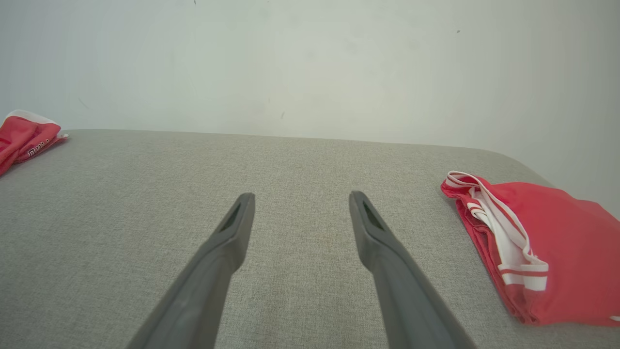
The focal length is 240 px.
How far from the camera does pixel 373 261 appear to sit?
0.083 metres

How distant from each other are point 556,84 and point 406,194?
52.9 centimetres

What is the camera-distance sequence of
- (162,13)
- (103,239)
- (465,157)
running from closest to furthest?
1. (103,239)
2. (465,157)
3. (162,13)

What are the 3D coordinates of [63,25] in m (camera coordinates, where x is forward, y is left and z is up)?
(0.544, 0.616, 0.416)

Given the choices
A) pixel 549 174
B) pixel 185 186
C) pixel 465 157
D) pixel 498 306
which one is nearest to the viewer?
pixel 498 306

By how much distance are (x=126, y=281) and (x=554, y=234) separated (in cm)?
37.8

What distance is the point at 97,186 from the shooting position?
11.40 inches

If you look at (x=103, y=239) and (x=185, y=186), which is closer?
(x=103, y=239)

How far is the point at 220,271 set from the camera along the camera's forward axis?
0.075 metres

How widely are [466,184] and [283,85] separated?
1.511 feet

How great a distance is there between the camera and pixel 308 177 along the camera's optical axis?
0.316 m

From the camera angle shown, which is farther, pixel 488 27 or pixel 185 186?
pixel 488 27

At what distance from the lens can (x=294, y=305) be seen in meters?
0.184

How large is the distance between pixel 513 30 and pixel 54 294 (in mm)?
796

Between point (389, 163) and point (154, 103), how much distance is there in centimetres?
63.2

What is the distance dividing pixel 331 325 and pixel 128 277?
0.573 ft

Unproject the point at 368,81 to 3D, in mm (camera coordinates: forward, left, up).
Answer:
(543, -133, 256)

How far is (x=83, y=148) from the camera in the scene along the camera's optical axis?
396mm

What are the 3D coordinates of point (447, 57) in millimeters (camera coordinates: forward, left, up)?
(500, -292, 290)

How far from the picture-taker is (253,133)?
640 mm

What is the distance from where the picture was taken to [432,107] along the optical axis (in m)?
0.556

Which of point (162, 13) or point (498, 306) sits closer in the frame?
point (498, 306)

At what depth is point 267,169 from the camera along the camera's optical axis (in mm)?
331
